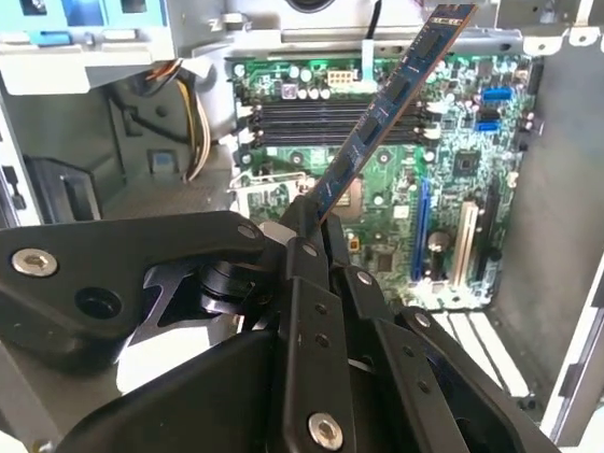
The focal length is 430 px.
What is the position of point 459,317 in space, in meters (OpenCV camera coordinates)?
(0.160, 0.094, 0.433)

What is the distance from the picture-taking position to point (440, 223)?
39.5 cm

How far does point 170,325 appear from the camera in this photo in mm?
98

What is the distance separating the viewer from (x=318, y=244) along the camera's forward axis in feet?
0.45

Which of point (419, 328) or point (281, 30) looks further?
point (281, 30)

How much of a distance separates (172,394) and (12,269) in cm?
3.1

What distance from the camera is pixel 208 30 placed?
0.27 meters

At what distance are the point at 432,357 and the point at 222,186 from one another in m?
0.27

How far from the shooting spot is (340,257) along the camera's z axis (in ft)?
0.45

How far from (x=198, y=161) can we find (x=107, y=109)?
8.9 cm

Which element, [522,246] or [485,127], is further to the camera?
[522,246]

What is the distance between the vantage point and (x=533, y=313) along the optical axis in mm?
362

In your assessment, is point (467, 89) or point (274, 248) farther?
point (467, 89)

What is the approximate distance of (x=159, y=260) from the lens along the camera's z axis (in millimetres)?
86

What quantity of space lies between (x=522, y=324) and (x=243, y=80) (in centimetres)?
32.0

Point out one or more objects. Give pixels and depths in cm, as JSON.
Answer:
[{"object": "ram", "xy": [390, 108], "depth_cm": 14.9}]

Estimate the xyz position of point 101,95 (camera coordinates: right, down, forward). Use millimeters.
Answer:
(-164, -107, 346)

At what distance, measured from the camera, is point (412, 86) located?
14.2 centimetres
